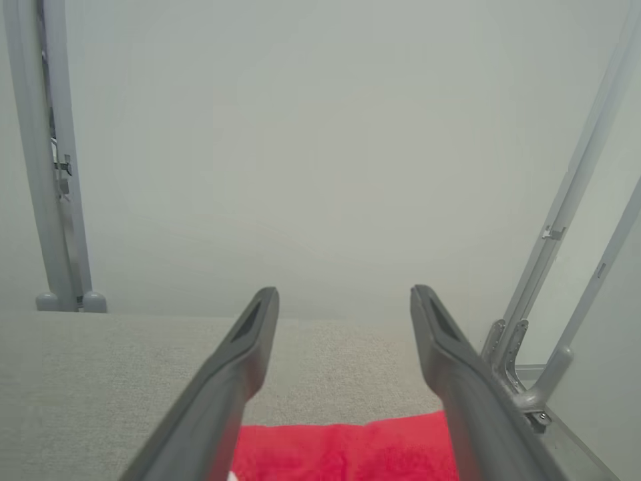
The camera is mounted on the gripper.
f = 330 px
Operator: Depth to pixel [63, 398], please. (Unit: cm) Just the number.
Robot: 28.4
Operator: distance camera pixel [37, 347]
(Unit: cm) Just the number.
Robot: 34.6
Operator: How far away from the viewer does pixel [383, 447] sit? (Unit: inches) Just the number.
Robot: 8.5
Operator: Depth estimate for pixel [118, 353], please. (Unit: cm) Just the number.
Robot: 34.9
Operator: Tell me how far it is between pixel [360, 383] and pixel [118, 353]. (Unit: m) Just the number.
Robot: 0.255
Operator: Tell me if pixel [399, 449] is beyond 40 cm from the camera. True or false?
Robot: False
